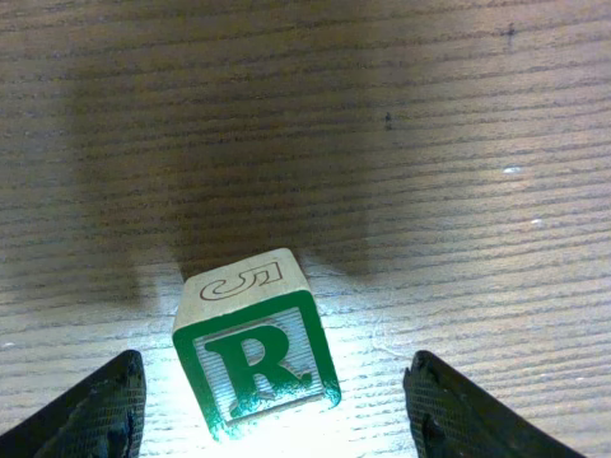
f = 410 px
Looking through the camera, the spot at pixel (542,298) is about 0.13 metres away.
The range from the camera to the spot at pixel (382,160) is 0.11 metres.
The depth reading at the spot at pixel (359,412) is 0.13 metres.
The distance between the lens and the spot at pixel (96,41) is 0.09 metres.
